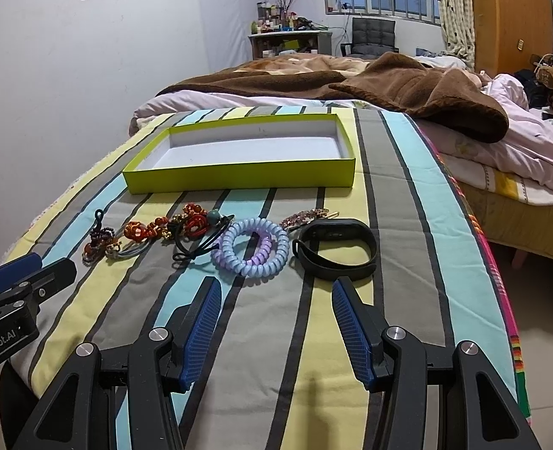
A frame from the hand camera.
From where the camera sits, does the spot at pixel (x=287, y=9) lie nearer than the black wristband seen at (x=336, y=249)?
No
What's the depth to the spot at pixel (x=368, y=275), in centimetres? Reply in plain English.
From the lens, the spot at pixel (x=368, y=275) is about 18.4cm away.
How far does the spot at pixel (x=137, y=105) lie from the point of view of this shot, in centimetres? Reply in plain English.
The camera sees the spot at pixel (x=137, y=105) at a depth of 133.3cm.
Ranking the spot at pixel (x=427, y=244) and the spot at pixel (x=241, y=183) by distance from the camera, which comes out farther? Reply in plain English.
Given the spot at pixel (x=427, y=244) and the spot at pixel (x=241, y=183), the farther one from the lens is the spot at pixel (x=241, y=183).
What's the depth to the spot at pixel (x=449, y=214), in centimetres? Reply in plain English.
The spot at pixel (x=449, y=214) has a depth from the camera of 22.0cm.
